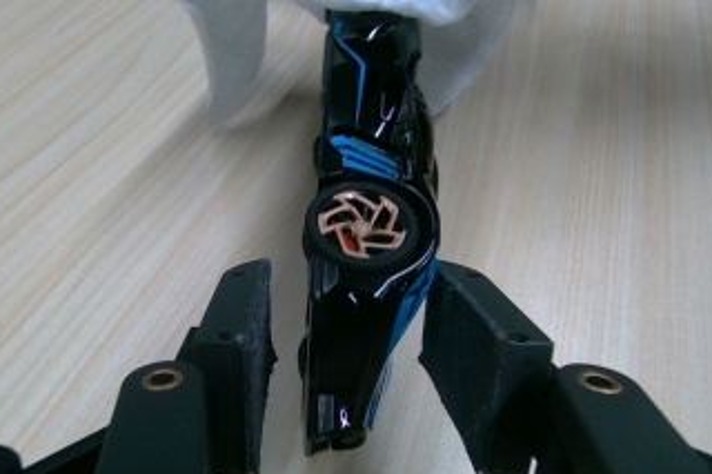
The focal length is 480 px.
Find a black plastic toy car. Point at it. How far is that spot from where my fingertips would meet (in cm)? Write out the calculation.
Where the fingertips would meet: at (348, 299), depth ≈ 11.4 cm
Black plastic toy car: at (370, 223), depth ≈ 8.2 cm
Forward = object depth - fingertip depth = 8.2 - 11.4 = -3.2 cm
Right of the fingertips ≈ 0.1 cm
Down from the fingertips ≈ -1.5 cm
Total distance = sqrt(forward^2 + right^2 + down^2) = sqrt((-3.2)^2 + 0.1^2 + (-1.5)^2) = 3.5 cm
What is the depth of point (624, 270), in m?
0.168
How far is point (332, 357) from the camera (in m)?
0.086
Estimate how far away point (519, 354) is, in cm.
7.1
